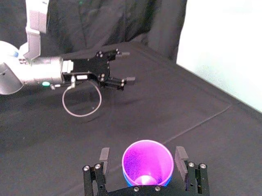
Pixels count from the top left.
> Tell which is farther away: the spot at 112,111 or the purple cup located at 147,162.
the spot at 112,111
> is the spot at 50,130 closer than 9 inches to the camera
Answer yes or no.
no
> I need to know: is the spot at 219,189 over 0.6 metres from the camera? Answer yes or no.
no
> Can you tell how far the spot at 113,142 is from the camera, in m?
0.339 metres
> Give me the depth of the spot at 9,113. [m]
0.416 metres
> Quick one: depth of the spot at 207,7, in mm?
723 millimetres
